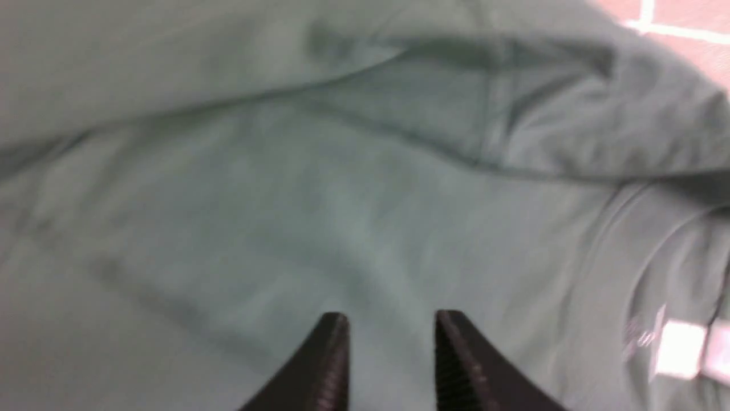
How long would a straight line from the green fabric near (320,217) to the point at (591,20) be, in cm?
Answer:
17.1
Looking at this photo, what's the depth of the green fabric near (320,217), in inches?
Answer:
9.6
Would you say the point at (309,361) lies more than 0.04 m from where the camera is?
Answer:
Yes.
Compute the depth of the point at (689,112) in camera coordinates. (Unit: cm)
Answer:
25.5
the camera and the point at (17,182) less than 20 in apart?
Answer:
Yes.
